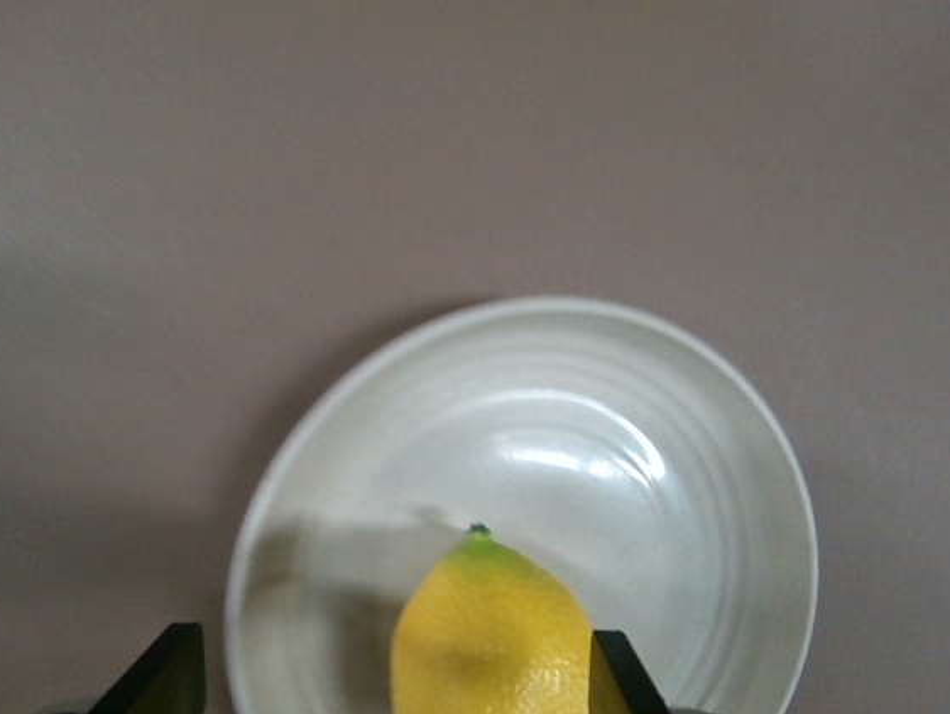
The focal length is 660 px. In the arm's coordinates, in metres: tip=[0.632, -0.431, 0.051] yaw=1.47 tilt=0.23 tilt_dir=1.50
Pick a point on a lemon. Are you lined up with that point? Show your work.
Lemon: pixel (502, 694)
Going straight down, the gripper lands at: (386, 628)
Offset right in the picture ≈ 0.025 m
Offset up in the picture ≈ -0.008 m
Picture right, in the arm's axes = (cos(yaw), sin(yaw)) = (cos(1.47), sin(1.47)) = (0.101, 0.995)
Picture up, in the arm's axes = (-sin(yaw), cos(yaw)) = (-0.995, 0.101)
Move = offset right × picture right + offset up × picture up = 0.025 × (0.101, 0.995) + (-0.008) × (-0.995, 0.101) = (0.010, 0.024) m
New position = tip + move = (0.632, -0.431) + (0.010, 0.024) = (0.642, -0.407) m
Distance to move = √(0.010² + 0.024²) = 0.026 m
Lined up (within 0.02 m)? 0.026 ≥ 0.02, so no
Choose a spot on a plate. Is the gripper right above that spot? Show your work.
Plate: pixel (604, 440)
Going straight down, the gripper lands at: (386, 628)
Offset right in the picture ≈ 0.080 m
Offset up in the picture ≈ 0.047 m
Picture right, in the arm's axes = (cos(yaw), sin(yaw)) = (cos(1.47), sin(1.47)) = (0.101, 0.995)
Picture up, in the arm's axes = (-sin(yaw), cos(yaw)) = (-0.995, 0.101)
Move = offset right × picture right + offset up × picture up = 0.080 × (0.101, 0.995) + 0.047 × (-0.995, 0.101) = (-0.039, 0.084) m
New position = tip + move = (0.632, -0.431) + (-0.039, 0.084) = (0.593, -0.347) m
Distance to move = √((-0.039)² + 0.084²) = 0.093 m
Lined up (within 0.02 m)? 0.093 ≥ 0.02, so no
